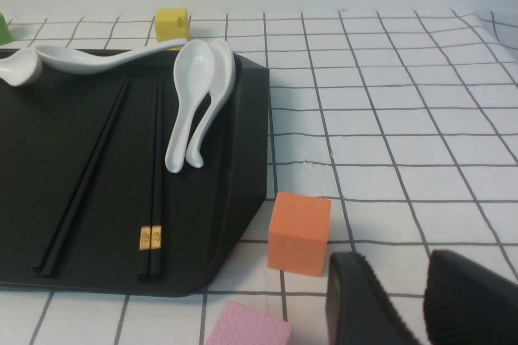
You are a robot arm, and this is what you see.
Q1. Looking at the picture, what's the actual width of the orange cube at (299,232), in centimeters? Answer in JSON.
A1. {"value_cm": 3.4}

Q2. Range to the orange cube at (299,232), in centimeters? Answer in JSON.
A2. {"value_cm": 25.4}

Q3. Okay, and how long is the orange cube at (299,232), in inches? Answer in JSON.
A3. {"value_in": 1.9}

